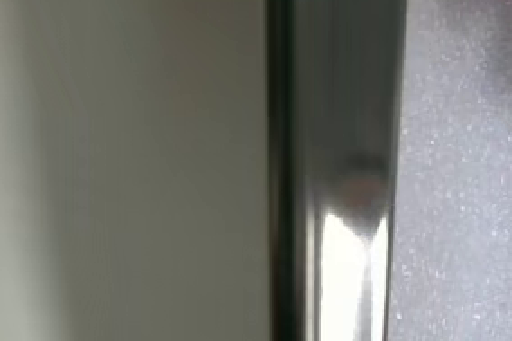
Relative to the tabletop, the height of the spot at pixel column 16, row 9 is 0 mm.
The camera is 105 mm above the tabletop.
